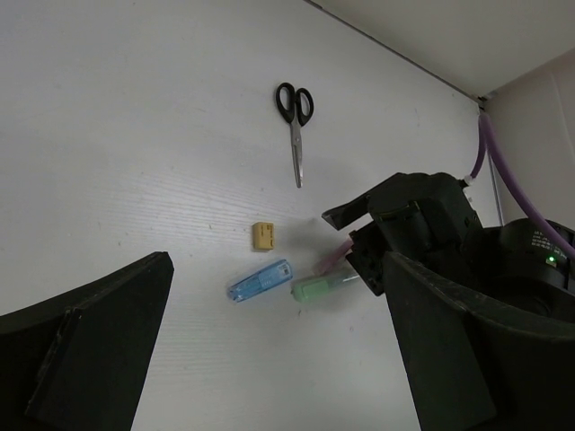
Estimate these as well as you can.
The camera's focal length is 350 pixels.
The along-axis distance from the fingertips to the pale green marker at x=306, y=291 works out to 5.0 inches.
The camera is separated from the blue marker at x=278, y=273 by 16.6 inches.
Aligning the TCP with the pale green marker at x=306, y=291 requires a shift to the right.
